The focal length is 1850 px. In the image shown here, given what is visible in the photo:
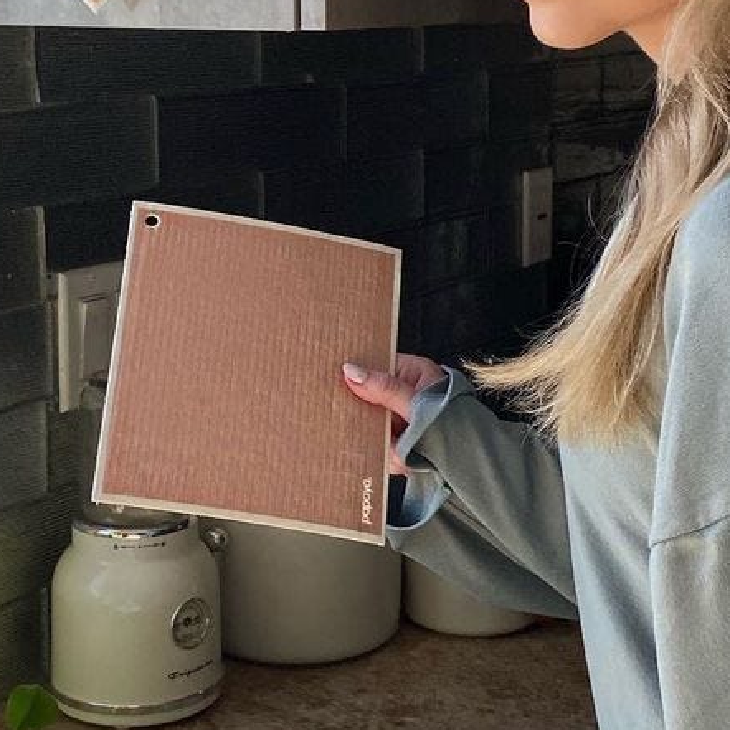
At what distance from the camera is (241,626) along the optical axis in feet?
5.42

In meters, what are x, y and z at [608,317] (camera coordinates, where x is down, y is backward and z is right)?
(-0.02, -0.96, 0.13)

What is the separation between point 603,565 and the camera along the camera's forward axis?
41.4 inches

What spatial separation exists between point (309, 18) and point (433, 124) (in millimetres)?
864

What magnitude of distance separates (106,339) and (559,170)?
819mm

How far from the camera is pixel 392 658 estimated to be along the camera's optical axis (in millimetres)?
1684

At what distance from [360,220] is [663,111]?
89 centimetres

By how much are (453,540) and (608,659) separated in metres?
0.26

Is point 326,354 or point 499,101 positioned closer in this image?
point 326,354

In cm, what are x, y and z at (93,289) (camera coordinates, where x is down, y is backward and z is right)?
(-6, -157, -23)

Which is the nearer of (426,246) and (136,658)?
(136,658)

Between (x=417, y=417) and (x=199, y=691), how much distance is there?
15.9 inches

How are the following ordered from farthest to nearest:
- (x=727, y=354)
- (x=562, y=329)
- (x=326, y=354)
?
1. (x=326, y=354)
2. (x=562, y=329)
3. (x=727, y=354)

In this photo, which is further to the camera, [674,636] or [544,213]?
[544,213]

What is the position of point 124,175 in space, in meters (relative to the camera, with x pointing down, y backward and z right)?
(-0.16, -1.59, -0.21)

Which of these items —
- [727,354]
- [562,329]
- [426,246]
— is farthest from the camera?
[426,246]

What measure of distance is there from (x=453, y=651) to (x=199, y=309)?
575 mm

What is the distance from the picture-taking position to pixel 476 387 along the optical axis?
53.3 inches

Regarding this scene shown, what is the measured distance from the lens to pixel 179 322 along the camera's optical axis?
4.09 ft

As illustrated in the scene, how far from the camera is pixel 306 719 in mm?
1544

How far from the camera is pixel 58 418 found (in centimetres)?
157

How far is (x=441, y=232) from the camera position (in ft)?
6.63

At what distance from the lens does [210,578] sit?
1549 mm
